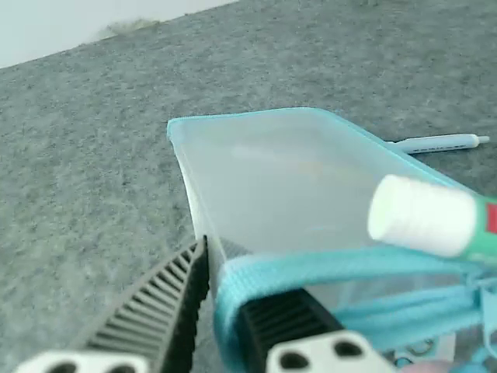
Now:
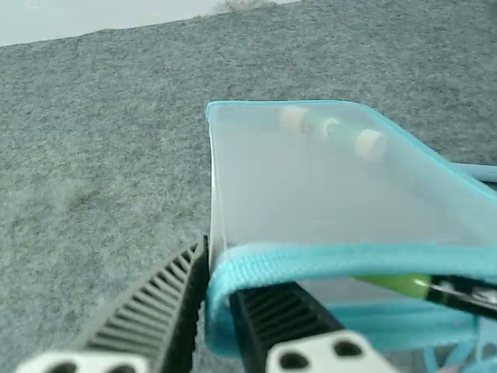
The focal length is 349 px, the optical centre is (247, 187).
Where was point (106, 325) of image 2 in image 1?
on the gripper
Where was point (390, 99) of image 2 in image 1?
[276, 97]
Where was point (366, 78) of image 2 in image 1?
[252, 81]
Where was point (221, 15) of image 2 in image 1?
[106, 39]
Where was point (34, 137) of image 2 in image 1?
out of view
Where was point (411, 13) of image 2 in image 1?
[285, 14]
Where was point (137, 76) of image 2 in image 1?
[24, 115]
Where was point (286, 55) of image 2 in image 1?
[176, 70]
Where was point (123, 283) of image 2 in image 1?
[32, 331]
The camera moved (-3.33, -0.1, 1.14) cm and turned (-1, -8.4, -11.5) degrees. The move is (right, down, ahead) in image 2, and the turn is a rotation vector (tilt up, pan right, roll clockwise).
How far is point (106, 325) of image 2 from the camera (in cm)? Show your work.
Match in image 1: it moves with the camera, so can't triangulate
Depth ≈ 8.6 cm
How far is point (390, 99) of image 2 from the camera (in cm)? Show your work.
Match in image 1: (276, 97)
Lens distortion: small
Without the rotation = (276, 97) rotated by (1, 8.4, 11.5) degrees = (347, 101)
Disparity in x = 347 - 390 = -43 px
Pixels from centre = 347 - 247 = 100 px
Depth = (focal length · move right - pixels from centre · move ahead) / disparity = (349 · (-3.33) - 100 · 1.14) / (-43) = (-1162.17 - 114) / (-43) = -1276.17 / (-43) = 29.7 cm
